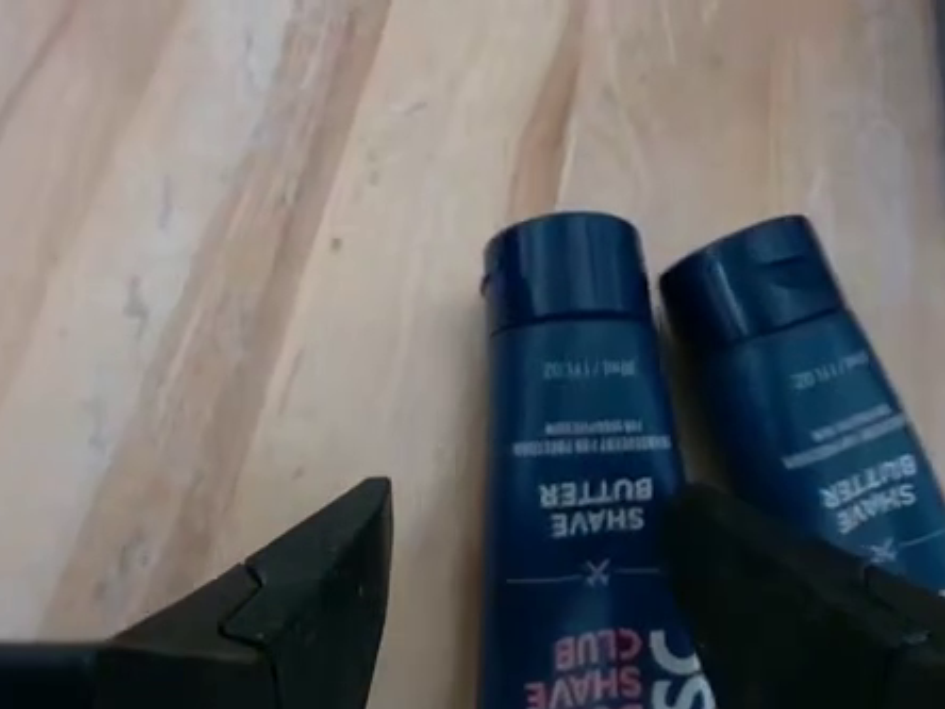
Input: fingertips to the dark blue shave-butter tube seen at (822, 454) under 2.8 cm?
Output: no
